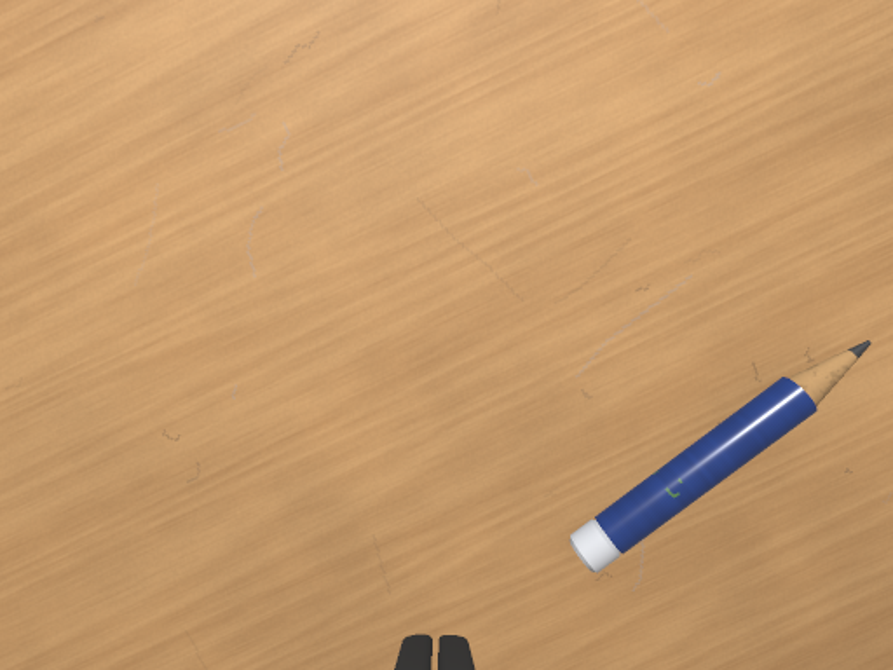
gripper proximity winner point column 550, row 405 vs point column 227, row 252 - Point column 550, row 405.
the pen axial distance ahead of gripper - 5.0 cm.
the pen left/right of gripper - Right.
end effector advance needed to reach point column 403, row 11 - 5.9 cm.
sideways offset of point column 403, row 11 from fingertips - Left: 0.7 cm.
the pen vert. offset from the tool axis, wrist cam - Up: 1.0 cm.
